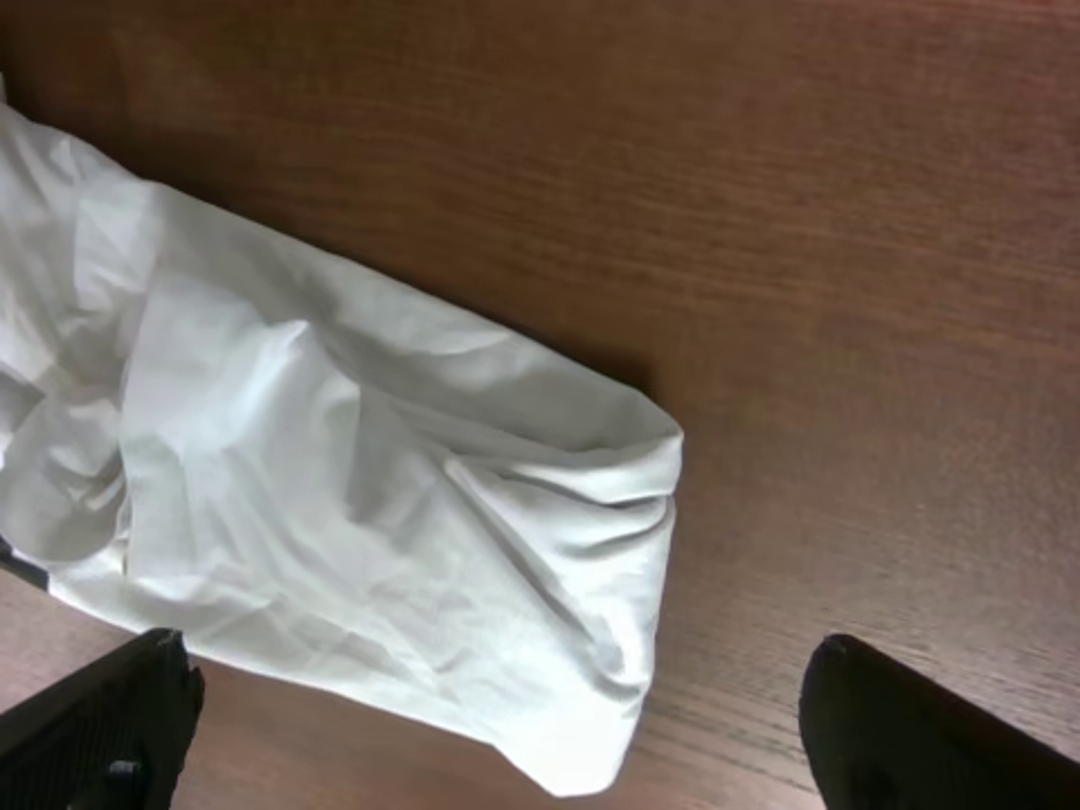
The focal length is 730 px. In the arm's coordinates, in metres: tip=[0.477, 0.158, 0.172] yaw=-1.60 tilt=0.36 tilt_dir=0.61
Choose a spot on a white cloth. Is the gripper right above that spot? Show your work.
White cloth: at (327, 480)
Spot straight below the gripper: (604, 436)
Gap right in the picture ≈ -0.093 m
Gap up in the picture ≈ -0.016 m
Picture right, in the arm's axes = (cos(yaw), sin(yaw)) = (cos(-1.60), sin(-1.60)) = (-0.029, -1.000)
Picture up, in the arm's axes = (-sin(yaw), cos(yaw)) = (1.000, -0.029)
Move = gap right × picture right + gap up × picture up = -0.093 × (-0.029, -1.000) + (-0.016) × (1.000, -0.029) = (-0.013, 0.093) m
Goal = tip + move = (0.477, 0.158) + (-0.013, 0.093) = (0.464, 0.251) m
Distance to move = √((-0.013)² + 0.093²) = 0.094 m
Lined up (within 0.02 m)? 0.094 ≥ 0.02, so no
